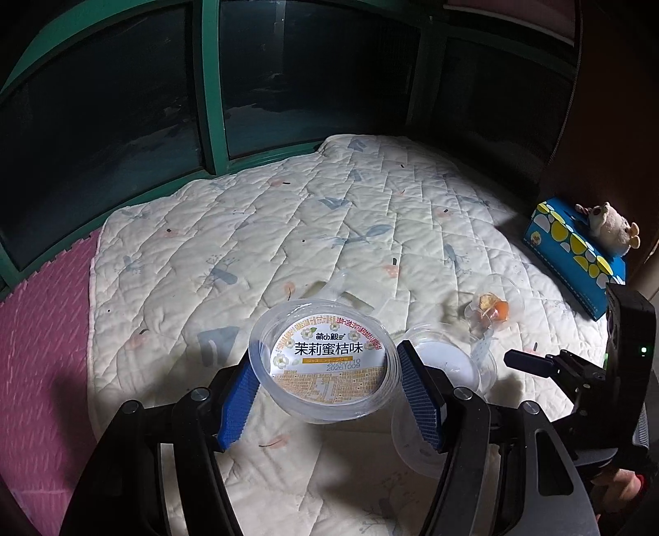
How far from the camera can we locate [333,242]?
1.087 feet

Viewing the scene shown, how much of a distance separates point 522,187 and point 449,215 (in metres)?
0.377

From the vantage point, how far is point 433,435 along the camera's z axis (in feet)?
0.222

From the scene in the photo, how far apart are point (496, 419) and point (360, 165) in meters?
0.524

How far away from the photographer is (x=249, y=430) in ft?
0.574

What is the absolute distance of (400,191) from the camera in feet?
1.435

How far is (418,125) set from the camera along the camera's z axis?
0.680 metres

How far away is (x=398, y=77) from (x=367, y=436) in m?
0.816

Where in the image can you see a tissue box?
[577,252]

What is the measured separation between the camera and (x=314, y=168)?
48.1cm

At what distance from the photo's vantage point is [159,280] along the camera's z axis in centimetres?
26.9

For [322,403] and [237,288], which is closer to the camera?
[322,403]

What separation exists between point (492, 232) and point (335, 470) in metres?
0.427

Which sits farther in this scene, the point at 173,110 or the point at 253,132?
the point at 253,132

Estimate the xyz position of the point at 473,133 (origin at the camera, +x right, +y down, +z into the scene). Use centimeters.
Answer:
(43.4, -44.0, 57.4)

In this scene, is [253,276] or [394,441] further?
[253,276]

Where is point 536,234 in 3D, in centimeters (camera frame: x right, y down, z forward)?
(36.8, -8.2, 33.3)

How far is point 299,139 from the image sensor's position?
54.7 centimetres
